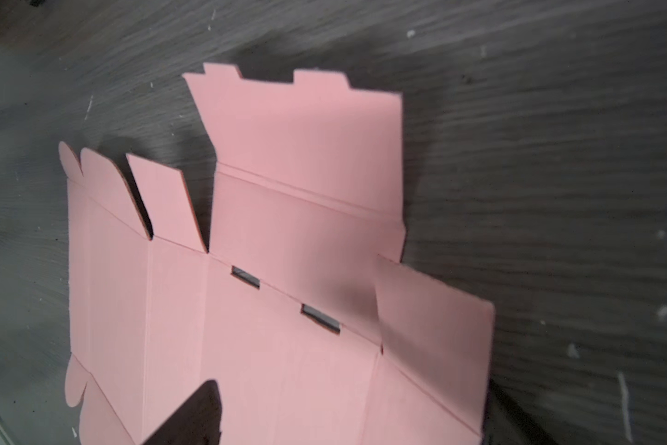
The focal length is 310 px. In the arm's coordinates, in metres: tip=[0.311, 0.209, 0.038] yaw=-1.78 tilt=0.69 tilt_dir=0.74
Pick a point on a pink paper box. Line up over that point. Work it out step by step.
Pink paper box: at (352, 389)
Going straight down, the gripper lands at: (377, 363)
Gap right in the picture ≈ -0.011 m
Gap up in the picture ≈ -0.012 m
Picture right, in the arm's axes = (cos(yaw), sin(yaw)) = (cos(-1.78), sin(-1.78)) = (-0.208, -0.978)
Picture up, in the arm's axes = (-sin(yaw), cos(yaw)) = (0.978, -0.208)
Move = gap right × picture right + gap up × picture up = -0.011 × (-0.208, -0.978) + (-0.012) × (0.978, -0.208) = (-0.009, 0.013) m
New position = tip + move = (0.311, 0.209) + (-0.009, 0.013) = (0.302, 0.222) m
Distance to move = √((-0.009)² + 0.013²) = 0.016 m
Lined up to begin with (within 0.02 m)? 0.016 < 0.02, so yes
